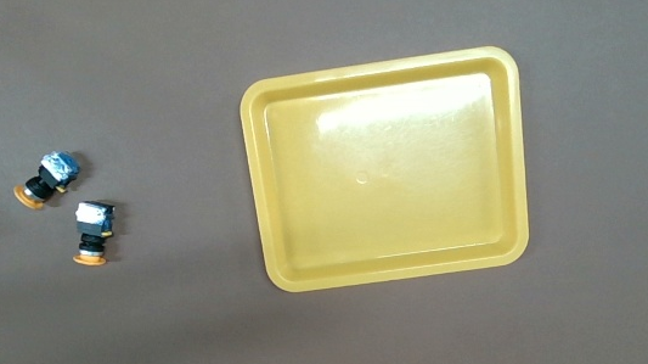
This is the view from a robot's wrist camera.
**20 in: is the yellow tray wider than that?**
No.

